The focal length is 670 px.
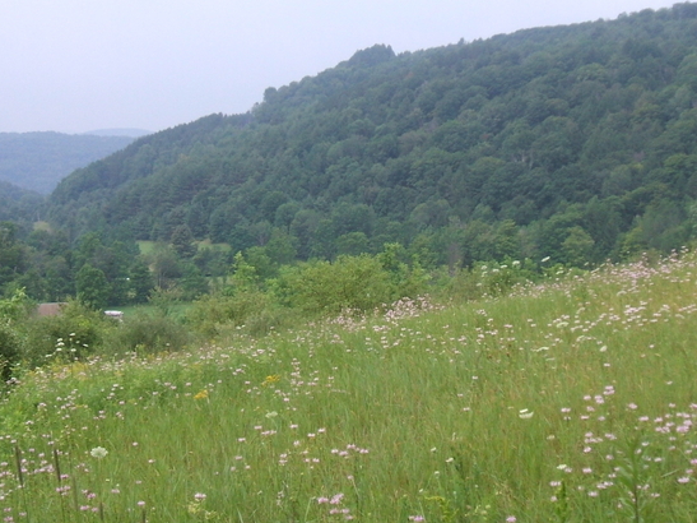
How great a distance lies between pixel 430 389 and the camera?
444 centimetres

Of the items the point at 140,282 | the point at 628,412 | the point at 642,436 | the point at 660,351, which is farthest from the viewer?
the point at 140,282

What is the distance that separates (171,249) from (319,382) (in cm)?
7039

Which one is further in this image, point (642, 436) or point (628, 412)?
point (628, 412)

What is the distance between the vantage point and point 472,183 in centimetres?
7256

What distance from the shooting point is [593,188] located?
62.3 metres

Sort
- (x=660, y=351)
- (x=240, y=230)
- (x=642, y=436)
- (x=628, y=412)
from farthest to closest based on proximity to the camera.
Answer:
(x=240, y=230), (x=660, y=351), (x=628, y=412), (x=642, y=436)

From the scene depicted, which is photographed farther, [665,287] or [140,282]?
[140,282]

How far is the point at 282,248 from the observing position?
65.2 metres

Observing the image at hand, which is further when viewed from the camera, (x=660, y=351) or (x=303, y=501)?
(x=660, y=351)

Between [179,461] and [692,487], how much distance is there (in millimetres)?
2590

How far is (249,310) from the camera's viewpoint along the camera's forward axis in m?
27.4

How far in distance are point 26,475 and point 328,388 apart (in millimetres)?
1956

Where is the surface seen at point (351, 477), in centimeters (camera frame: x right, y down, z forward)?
(1, 95, 295)

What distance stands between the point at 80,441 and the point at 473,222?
58.8 metres

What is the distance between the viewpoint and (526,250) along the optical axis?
47.8m

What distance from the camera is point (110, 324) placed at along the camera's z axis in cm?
3007

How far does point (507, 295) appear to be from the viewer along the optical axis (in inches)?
325

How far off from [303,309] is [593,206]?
40.4 m

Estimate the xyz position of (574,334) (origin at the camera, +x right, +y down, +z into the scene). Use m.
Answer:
(1.75, 0.57, 5.08)

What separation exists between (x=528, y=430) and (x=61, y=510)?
2127 mm

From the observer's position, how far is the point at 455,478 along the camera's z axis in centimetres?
261

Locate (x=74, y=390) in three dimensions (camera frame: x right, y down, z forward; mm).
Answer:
(-2312, 1097, 5837)
